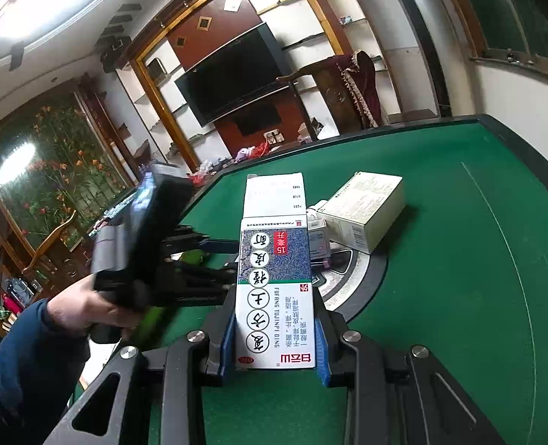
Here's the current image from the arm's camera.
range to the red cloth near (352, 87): 0.95 m
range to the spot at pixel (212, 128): 2.55 m
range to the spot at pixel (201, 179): 2.62 m
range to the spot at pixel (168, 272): 0.17 m
